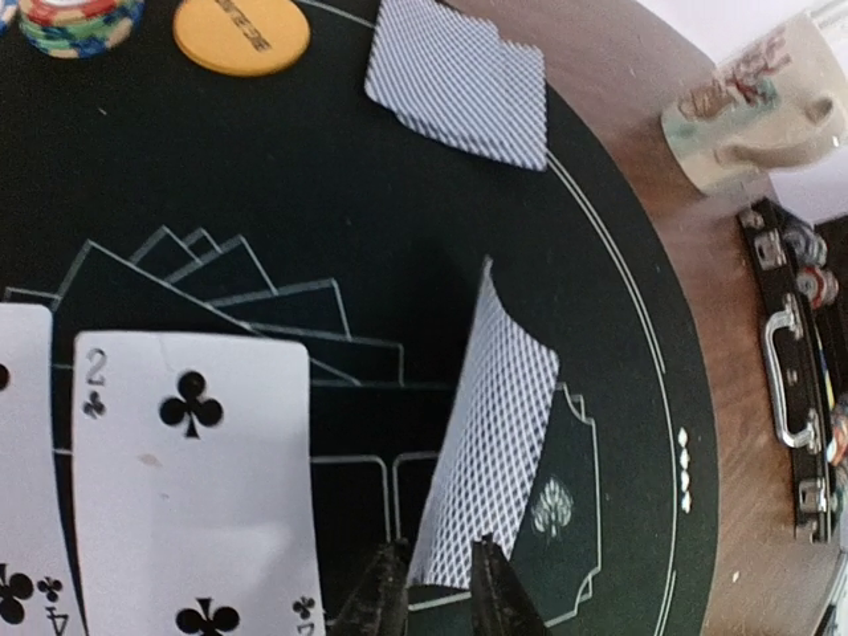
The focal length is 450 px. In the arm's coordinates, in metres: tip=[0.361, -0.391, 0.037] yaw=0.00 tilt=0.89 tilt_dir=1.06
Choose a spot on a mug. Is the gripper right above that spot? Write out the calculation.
Mug: pixel (770, 111)
Where the gripper would land: (440, 559)
Error right in the image ≈ 0.195 m
Error up in the image ≈ 0.209 m
Image right, in the arm's axes = (cos(yaw), sin(yaw)) = (cos(0.00), sin(0.00)) = (1.000, 0.000)
Image up, in the arm's axes = (-sin(yaw), cos(yaw)) = (0.000, 1.000)
Move = error right * image right + error up * image up = 0.195 * (1.000, 0.000) + 0.209 * (0.000, 1.000) = (0.195, 0.209) m
New position = tip + move = (0.361, -0.391) + (0.195, 0.209) = (0.556, -0.182) m
Length of the move = sqrt(0.195^2 + 0.209^2) = 0.286 m
Lined up (within 0.02 m)? 0.286 >= 0.02, so no
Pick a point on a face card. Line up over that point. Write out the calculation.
Face card: pixel (204, 414)
Where the gripper would land: (440, 559)
Error right in the image ≈ -0.053 m
Error up in the image ≈ 0.032 m
Image right, in the arm's axes = (cos(yaw), sin(yaw)) = (cos(0.00), sin(0.00)) = (1.000, 0.000)
Image up, in the arm's axes = (-sin(yaw), cos(yaw)) = (0.000, 1.000)
Move = error right * image right + error up * image up = -0.053 * (1.000, 0.000) + 0.032 * (0.000, 1.000) = (-0.053, 0.032) m
New position = tip + move = (0.361, -0.391) + (-0.053, 0.032) = (0.308, -0.359) m
Length of the move = sqrt((-0.053)^2 + 0.032^2) = 0.062 m
Lined up before the move (within 0.02 m)? 0.062 >= 0.02, so no
